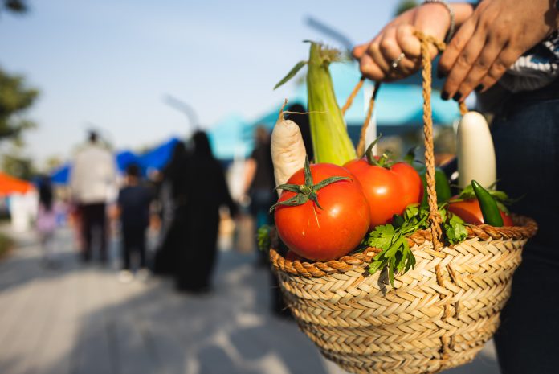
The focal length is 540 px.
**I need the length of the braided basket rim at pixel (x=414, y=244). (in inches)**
Roughly 9.1 in.

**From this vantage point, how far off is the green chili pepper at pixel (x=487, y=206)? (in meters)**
Roughly 0.530 m from the viewpoint.

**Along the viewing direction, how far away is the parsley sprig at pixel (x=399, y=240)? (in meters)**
The depth is 0.459 m.

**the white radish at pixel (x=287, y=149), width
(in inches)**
Best guess: 1.4 in.

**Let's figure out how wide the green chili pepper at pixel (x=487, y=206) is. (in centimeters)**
roughly 1.6 cm

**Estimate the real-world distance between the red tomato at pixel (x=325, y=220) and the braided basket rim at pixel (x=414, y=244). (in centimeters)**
Estimated: 8.0 cm.

